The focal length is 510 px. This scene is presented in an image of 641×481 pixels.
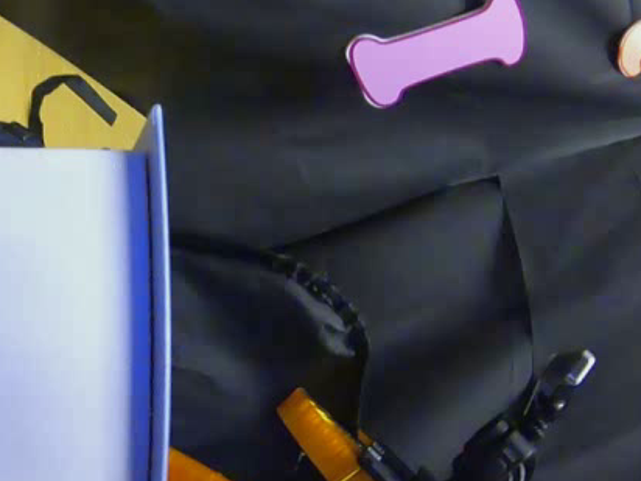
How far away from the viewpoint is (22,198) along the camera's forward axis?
86 millimetres

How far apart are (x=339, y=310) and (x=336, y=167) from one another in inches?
23.57

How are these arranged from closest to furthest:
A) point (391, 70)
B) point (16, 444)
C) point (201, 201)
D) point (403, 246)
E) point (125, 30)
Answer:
1. point (16, 444)
2. point (125, 30)
3. point (391, 70)
4. point (201, 201)
5. point (403, 246)

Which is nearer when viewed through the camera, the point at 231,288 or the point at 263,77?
the point at 231,288

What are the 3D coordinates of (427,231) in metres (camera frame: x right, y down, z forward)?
(0.212, -0.019, 0.949)

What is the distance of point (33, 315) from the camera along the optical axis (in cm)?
8.5

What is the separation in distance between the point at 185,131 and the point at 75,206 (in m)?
0.700

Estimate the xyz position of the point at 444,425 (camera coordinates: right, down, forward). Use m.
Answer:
(0.325, 0.438, 1.032)

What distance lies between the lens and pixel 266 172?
0.834 meters

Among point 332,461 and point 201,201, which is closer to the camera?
point 332,461

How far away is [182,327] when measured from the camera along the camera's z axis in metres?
0.342

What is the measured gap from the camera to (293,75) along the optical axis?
0.681m

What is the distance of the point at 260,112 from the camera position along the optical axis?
76.9 centimetres

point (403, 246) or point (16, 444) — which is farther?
point (403, 246)

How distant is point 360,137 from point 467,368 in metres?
0.632

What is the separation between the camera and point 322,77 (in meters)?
0.693

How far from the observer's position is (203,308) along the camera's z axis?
34.9 cm

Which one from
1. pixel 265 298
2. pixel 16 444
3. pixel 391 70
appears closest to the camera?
pixel 16 444

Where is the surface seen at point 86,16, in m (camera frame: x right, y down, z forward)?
(-0.247, -0.310, 0.487)

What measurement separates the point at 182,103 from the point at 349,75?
265mm

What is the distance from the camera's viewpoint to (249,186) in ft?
2.689

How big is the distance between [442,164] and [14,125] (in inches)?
32.17

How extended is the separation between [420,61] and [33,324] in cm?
68.5
